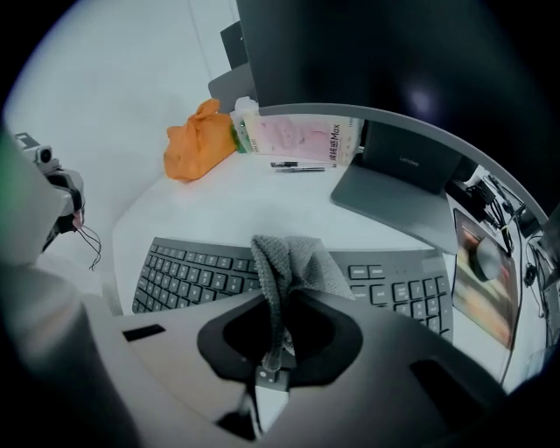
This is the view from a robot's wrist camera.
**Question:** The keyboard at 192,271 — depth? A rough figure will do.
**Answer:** 0.14 m.

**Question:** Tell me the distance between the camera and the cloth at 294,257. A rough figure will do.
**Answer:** 0.10 m.

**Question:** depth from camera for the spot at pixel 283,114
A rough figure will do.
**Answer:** 0.18 m.

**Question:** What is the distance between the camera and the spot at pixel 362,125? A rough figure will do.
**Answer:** 0.19 m.

